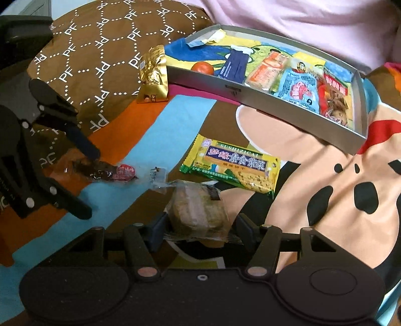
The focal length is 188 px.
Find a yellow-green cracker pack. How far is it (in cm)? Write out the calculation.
Position in the image: (232, 164)
Edges: (188, 152), (277, 177)
Size in the image = √((277 - 188)² + (177 - 152)²) = 92 px
Real size ≈ 10.9 cm
Depth = focal length × real size / size in the image = 188 × 10.9 / 92 = 22.3 cm
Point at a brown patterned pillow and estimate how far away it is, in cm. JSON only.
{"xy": [95, 57], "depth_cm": 27.6}
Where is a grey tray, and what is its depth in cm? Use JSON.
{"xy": [250, 94], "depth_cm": 21.7}
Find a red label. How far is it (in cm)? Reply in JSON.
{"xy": [126, 172], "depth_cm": 19.5}
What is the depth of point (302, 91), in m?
0.212
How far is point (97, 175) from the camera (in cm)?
18.5
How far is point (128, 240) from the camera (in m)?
0.076
